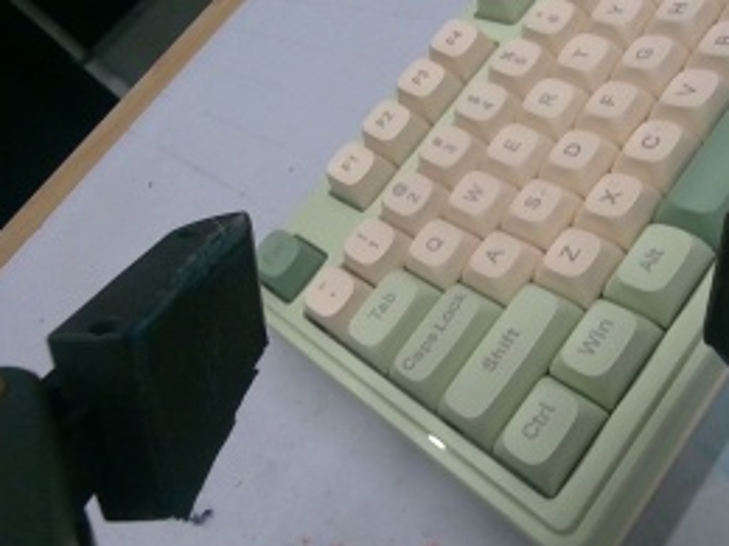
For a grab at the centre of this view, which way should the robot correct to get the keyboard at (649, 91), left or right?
right
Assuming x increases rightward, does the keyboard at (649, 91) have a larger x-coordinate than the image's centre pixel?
yes
